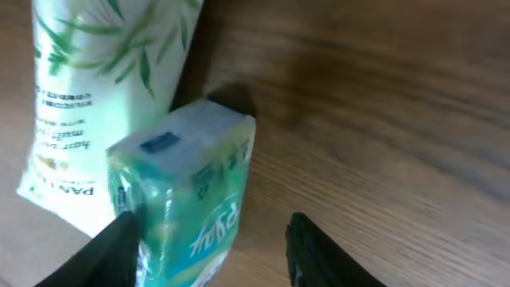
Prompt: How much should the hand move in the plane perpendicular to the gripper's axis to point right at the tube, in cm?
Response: Left 3 cm, up 4 cm.

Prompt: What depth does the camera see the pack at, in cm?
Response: Around 9 cm.

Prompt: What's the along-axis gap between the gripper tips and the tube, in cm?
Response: Around 2 cm.

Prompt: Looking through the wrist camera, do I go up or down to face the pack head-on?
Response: Up.

